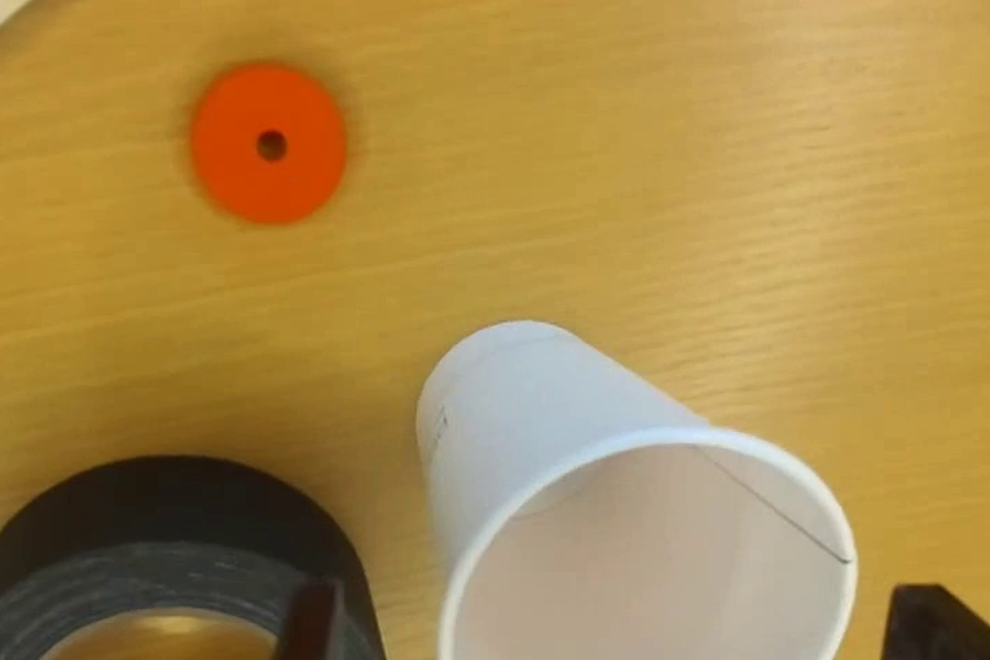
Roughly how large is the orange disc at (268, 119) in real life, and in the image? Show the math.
Actual size ≈ 3.6 cm
Edge pixels: (268, 63), (268, 223)
Apparent size = 223 − 63 = 160 px
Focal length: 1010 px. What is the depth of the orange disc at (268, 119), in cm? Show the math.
Distance from the camera = focal length × actual size ÷ apparent size = 1010 × 3.6 ÷ 160 = 22.7 cm
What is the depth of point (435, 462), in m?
0.25
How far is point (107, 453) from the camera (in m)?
0.28
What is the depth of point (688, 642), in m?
0.24
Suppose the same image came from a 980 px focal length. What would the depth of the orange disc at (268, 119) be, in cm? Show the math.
Distance from the camera = focal length × actual size ÷ apparent size = 980 × 3.6 ÷ 160 = 22.1 cm
